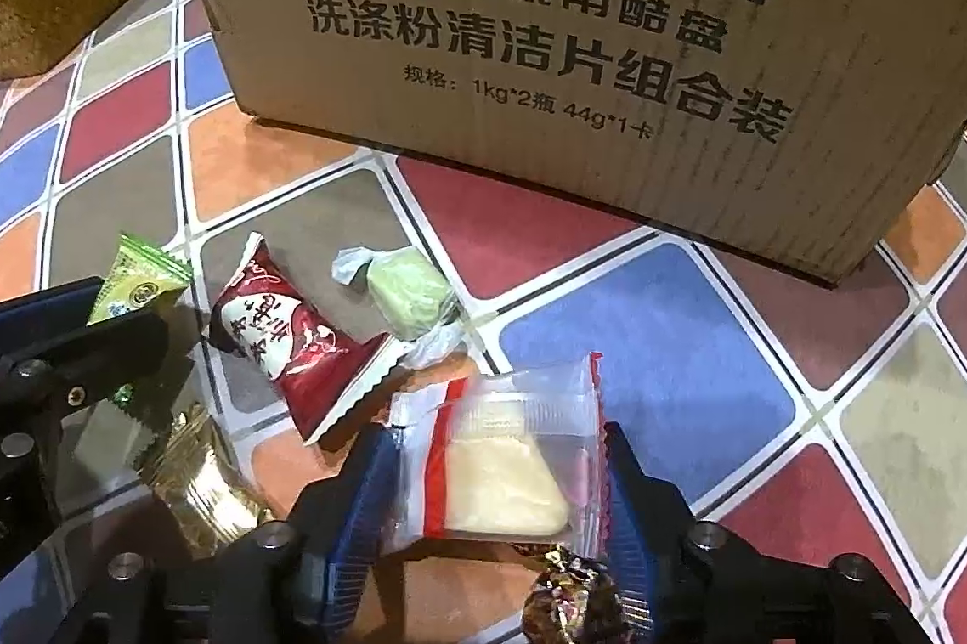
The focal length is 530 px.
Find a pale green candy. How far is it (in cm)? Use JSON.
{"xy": [408, 290], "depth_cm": 13.9}
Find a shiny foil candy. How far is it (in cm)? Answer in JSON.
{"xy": [573, 624], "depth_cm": 9.2}
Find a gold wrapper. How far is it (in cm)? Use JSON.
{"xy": [186, 466], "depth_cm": 11.6}
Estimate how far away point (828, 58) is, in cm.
8.8
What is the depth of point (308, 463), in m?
0.125
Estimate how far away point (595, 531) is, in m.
0.098
